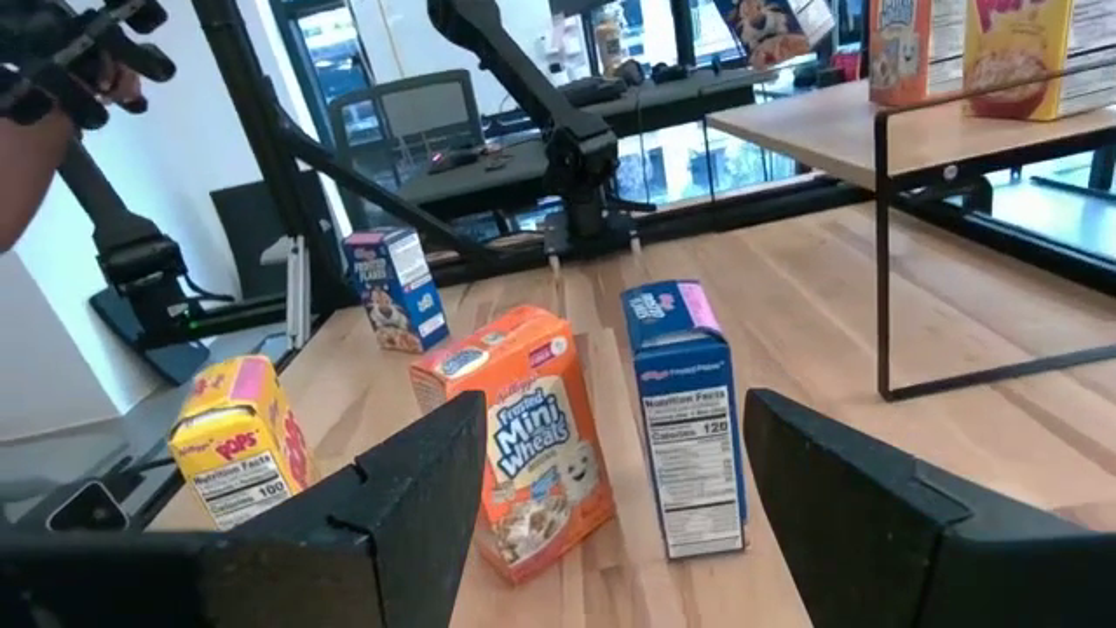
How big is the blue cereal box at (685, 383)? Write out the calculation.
True size ≈ 13.6 cm
Opposite edges: (668, 280), (714, 552)
Apparent size = √((714 - 668)² + (552 - 280)²) = 276 px
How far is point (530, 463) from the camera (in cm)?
28.0
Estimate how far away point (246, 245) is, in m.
3.51
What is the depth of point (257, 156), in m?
0.69
